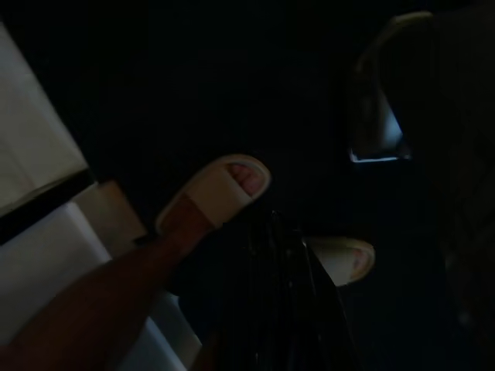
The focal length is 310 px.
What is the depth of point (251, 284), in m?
0.075
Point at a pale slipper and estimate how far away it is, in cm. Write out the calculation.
Pixel: (223, 189)
Opposite edges: (194, 176), (228, 220)
Span in pixels = sqrt((228 - 194)^2 + (220 - 176)^2) = 56 px
Actual span ≈ 10.6 cm
Distance = focal length * actual span / span in pixels = 310 * 10.6 / 56 = 58.7 cm
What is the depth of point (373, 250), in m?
0.614
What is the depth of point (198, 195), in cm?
58.2
